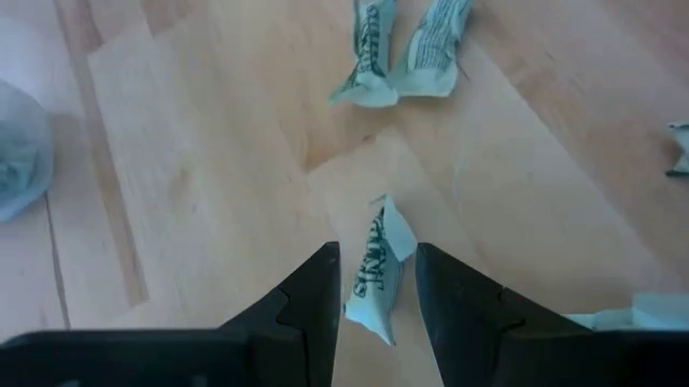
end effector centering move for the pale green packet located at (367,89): 2 millimeters to the left; 48 millimeters up
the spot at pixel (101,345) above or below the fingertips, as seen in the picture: below
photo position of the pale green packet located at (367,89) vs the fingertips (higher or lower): higher
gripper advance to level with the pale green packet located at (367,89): 48 millimeters
